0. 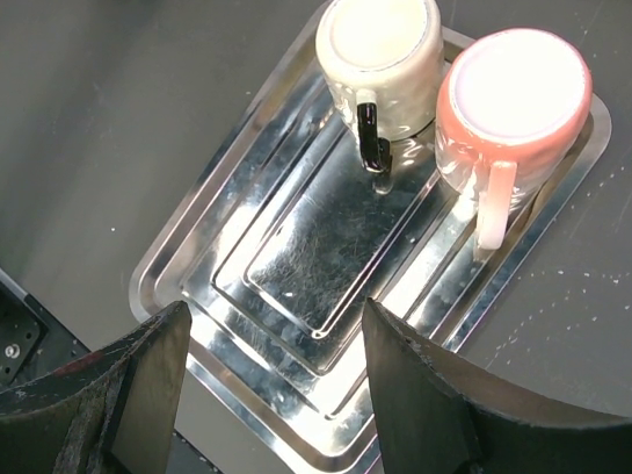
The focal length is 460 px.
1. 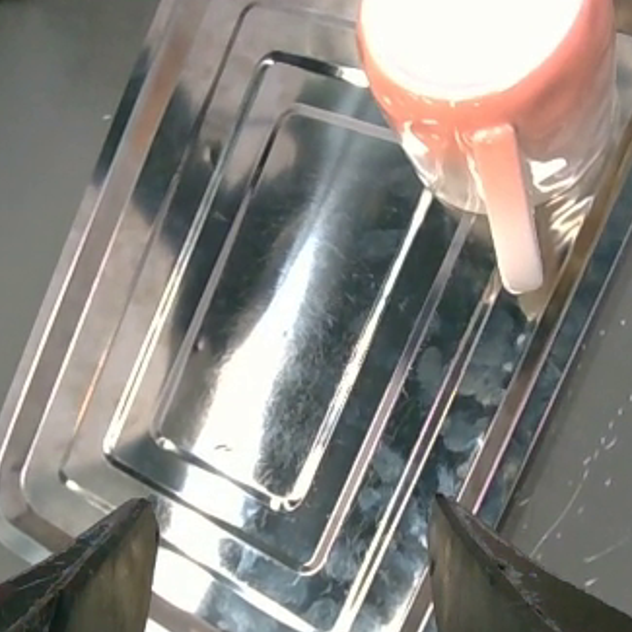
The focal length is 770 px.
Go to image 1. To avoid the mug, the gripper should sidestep left.
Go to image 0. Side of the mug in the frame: right.
